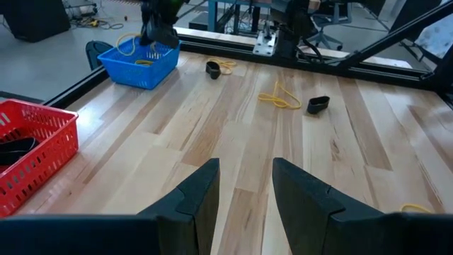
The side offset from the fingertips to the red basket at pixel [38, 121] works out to 273 mm to the left.
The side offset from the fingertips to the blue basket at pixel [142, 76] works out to 173 mm to the left.
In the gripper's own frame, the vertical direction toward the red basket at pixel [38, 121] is down.
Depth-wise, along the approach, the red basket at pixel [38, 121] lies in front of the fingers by 201 mm.
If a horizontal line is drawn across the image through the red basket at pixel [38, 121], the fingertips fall below it.
